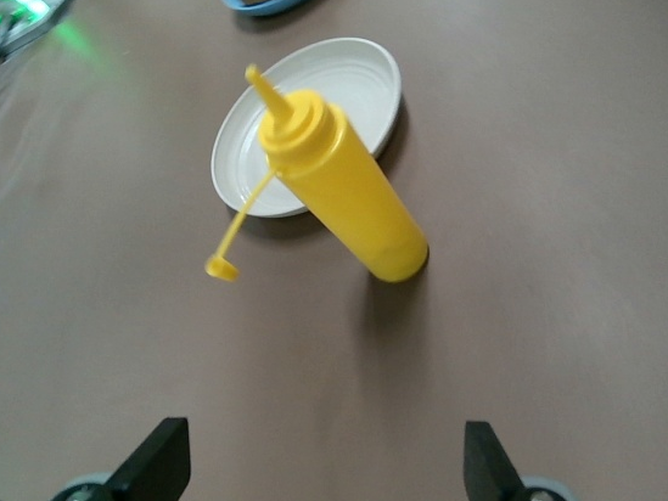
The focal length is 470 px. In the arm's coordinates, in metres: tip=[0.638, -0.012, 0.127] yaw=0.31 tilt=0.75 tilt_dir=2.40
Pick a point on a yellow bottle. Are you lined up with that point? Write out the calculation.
Yellow bottle: at (341, 191)
Spot straight below the gripper: (440, 466)
Offset right in the image ≈ -0.004 m
Offset up in the image ≈ 0.117 m
Image right, in the arm's axes = (cos(yaw), sin(yaw)) = (cos(0.31), sin(0.31)) = (0.952, 0.305)
Image up, in the arm's axes = (-sin(yaw), cos(yaw)) = (-0.305, 0.952)
Move = offset right * image right + offset up * image up = -0.004 * (0.952, 0.305) + 0.117 * (-0.305, 0.952) = (-0.039, 0.110) m
Goal = tip + move = (0.638, -0.012) + (-0.039, 0.110) = (0.599, 0.098) m
Distance to move = sqrt((-0.039)^2 + 0.110^2) = 0.117 m
Lined up (within 0.02 m)? 0.117 >= 0.02, so no
